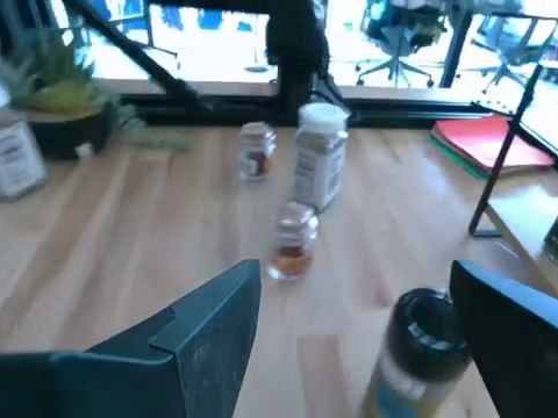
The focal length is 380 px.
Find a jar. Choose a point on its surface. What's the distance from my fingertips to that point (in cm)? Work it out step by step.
Where the fingertips would meet: pixel (359, 277), depth ≈ 10.9 cm
Jar: pixel (420, 350), depth ≈ 17.2 cm
Ahead = object depth - fingertip depth = 17.2 - 10.9 = 6.3 cm
Right of the fingertips ≈ 3.4 cm
Down from the fingertips ≈ 4.4 cm
Total distance = sqrt(ahead^2 + right^2 + down^2) = sqrt(6.3^2 + 3.4^2 + 4.4^2) = 8.4 cm
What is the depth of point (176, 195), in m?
0.417
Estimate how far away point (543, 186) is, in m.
0.505
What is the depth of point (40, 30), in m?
0.433
